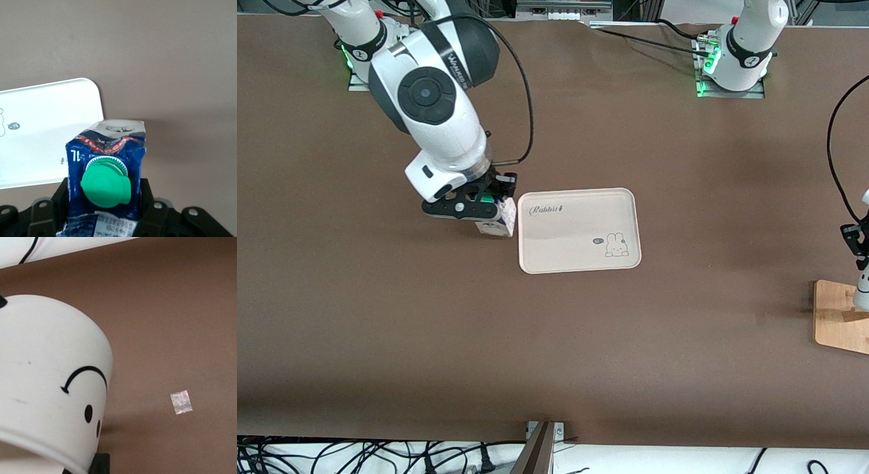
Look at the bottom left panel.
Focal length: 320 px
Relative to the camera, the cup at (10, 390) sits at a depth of 11.6 cm.
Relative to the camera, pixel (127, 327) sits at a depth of 49.2 cm.
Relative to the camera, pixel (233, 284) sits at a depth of 48.3 cm.
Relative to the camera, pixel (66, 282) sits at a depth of 53.3 cm.
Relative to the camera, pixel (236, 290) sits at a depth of 48.0 cm.
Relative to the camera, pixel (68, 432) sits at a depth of 12.3 cm.
